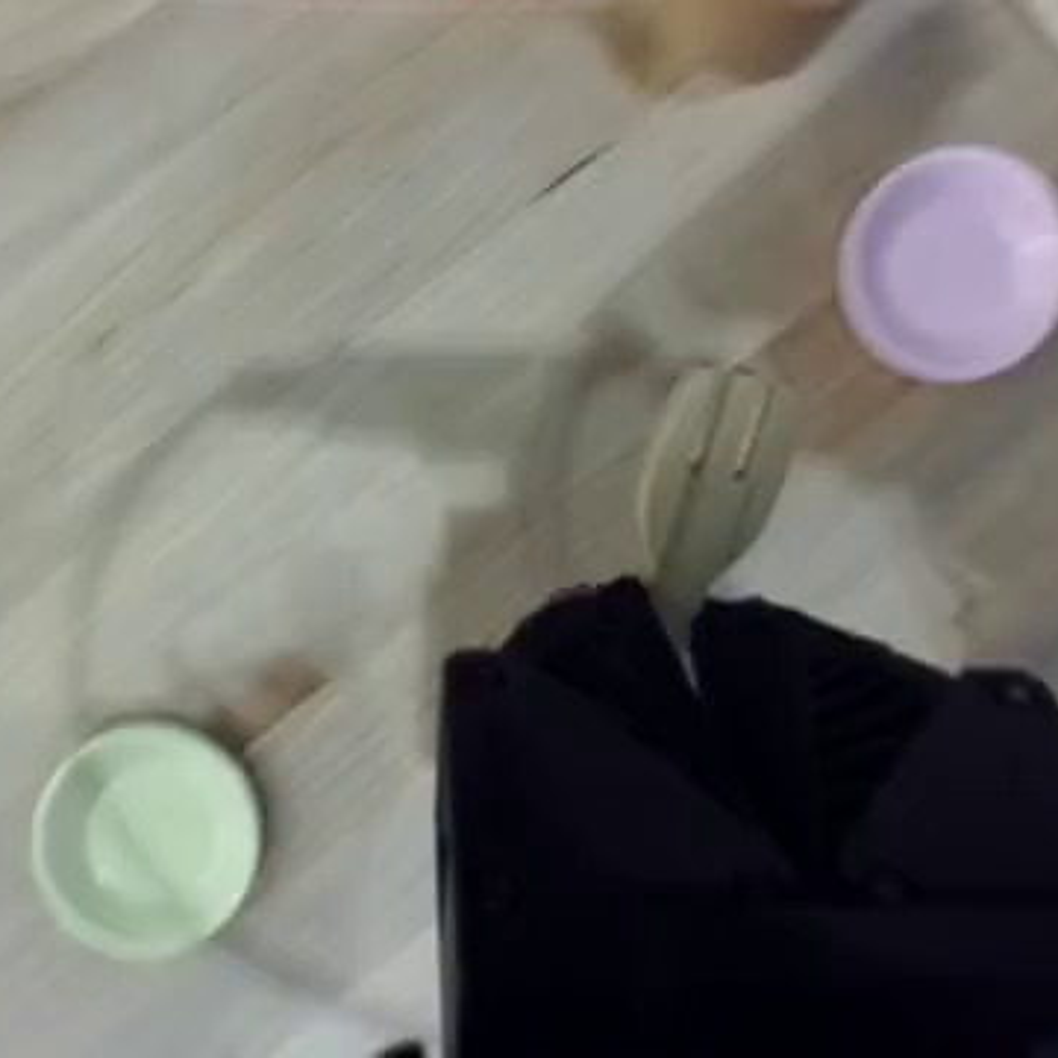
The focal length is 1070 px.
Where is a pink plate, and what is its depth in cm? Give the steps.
Location: (956, 263)
Edge pixels: (958, 148), (958, 380)
Size in the image = 380 - 148 = 232 px
Real size ≈ 8.0 cm
Depth = focal length · real size / size in the image = 1070 · 8.0 / 232 = 36.9 cm
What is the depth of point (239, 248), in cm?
38.3
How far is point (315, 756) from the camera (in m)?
0.387
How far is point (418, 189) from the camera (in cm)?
38.2
